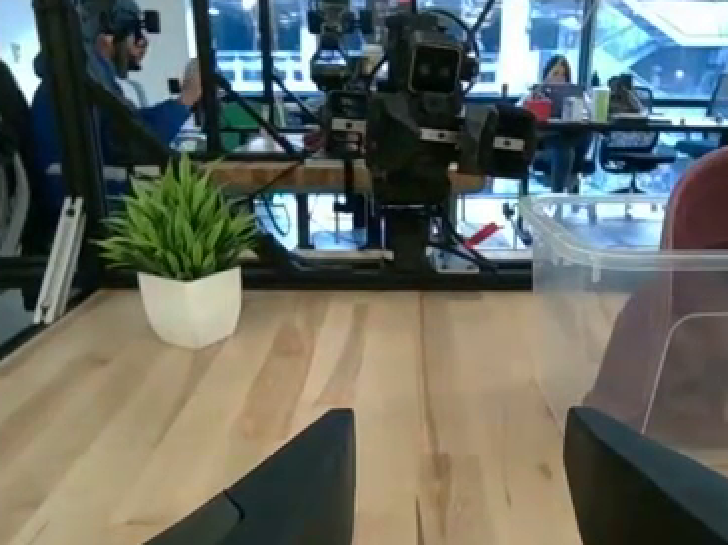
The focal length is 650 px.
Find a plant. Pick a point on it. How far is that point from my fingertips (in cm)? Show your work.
Where the fingertips would meet: pixel (476, 448), depth ≈ 10.9 cm
Plant: pixel (183, 233), depth ≈ 55.1 cm
Forward = object depth - fingertip depth = 55.1 - 10.9 = 44.2 cm
Right of the fingertips ≈ -20.6 cm
Down from the fingertips ≈ -10.7 cm
Total distance = sqrt(forward^2 + right^2 + down^2) = sqrt(44.2^2 + (-20.6)^2 + (-10.7)^2) = 49.9 cm
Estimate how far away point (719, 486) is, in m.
0.075
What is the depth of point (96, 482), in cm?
40.0
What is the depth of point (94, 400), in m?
0.498
